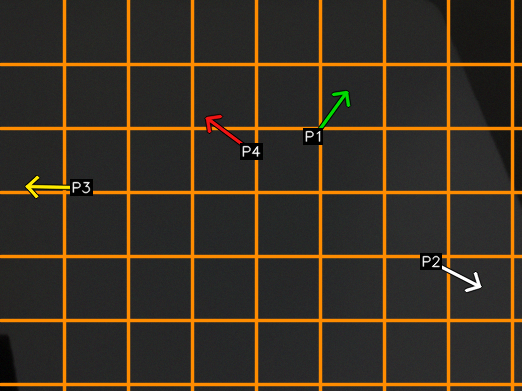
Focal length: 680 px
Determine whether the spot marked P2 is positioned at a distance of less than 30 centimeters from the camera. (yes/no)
no
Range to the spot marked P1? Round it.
62 centimeters
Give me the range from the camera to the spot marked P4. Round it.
58 centimeters
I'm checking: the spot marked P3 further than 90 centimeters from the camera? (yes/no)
no
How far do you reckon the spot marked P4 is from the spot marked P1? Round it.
13 centimeters
